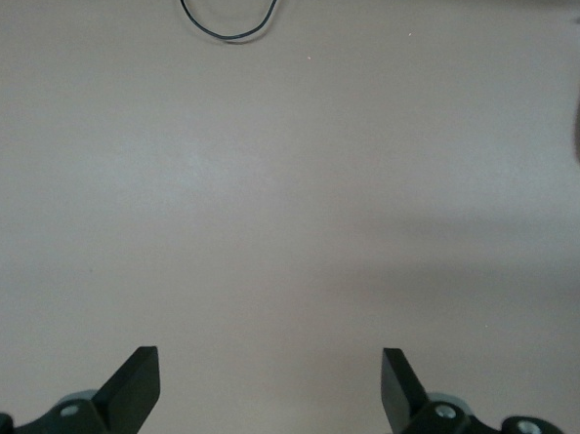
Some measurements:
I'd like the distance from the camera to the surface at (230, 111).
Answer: 59.7cm
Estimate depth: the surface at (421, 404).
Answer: 11.3cm
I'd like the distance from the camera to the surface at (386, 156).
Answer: 59.0cm
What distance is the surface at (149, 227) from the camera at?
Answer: 61.4cm
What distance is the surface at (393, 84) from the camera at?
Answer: 58.3cm
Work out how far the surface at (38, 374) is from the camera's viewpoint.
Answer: 63.9cm
